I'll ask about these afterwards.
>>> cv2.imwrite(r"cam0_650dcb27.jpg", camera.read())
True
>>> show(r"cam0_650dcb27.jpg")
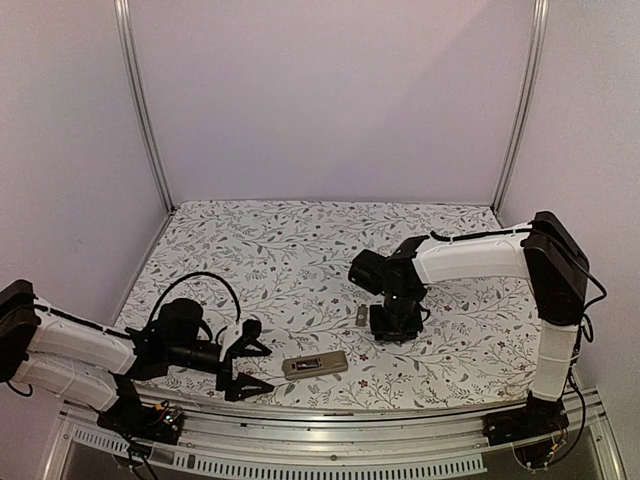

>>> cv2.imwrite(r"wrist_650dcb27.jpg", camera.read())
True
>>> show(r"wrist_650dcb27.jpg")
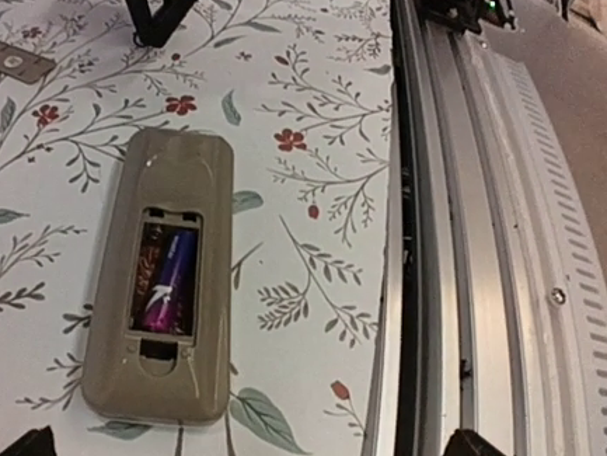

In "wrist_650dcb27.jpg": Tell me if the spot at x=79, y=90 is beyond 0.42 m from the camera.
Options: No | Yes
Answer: No
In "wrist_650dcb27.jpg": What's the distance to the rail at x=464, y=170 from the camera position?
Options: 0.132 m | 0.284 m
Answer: 0.284 m
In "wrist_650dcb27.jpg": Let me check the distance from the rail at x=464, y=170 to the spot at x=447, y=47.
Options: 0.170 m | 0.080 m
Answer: 0.170 m
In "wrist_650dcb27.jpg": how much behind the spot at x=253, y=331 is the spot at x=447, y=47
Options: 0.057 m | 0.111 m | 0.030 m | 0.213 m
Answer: 0.213 m
